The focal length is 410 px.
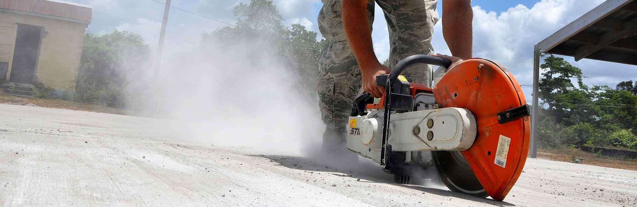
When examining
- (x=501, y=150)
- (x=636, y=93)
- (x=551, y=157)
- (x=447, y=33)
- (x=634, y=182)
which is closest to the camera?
(x=501, y=150)

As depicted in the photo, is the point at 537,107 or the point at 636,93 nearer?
the point at 537,107

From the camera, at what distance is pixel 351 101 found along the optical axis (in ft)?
11.1

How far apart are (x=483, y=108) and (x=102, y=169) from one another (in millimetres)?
1446

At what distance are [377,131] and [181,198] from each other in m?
1.15

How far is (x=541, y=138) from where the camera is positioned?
23.0 metres

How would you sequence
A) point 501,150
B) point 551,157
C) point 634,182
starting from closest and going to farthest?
1. point 501,150
2. point 634,182
3. point 551,157

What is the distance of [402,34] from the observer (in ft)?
10.2

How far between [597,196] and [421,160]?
0.93 m

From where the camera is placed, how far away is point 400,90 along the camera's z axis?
1.96 m

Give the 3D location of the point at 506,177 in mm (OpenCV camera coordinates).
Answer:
(706, 277, 1544)

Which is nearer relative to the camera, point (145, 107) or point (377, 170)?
point (377, 170)

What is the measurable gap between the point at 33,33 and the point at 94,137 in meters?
19.3

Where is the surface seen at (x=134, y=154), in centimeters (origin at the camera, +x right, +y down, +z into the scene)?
(-90, 25, 201)

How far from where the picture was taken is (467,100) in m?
1.72

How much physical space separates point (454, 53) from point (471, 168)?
0.94m

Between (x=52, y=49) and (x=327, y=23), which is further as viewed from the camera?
(x=52, y=49)

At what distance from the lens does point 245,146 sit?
3.88m

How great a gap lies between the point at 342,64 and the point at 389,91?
1.41 meters

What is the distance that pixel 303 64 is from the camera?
2319 cm

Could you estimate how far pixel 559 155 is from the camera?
14227mm

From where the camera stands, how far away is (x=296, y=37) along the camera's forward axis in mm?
28125

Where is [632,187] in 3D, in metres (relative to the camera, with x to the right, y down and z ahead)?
(2.18, 0.58, 2.86)
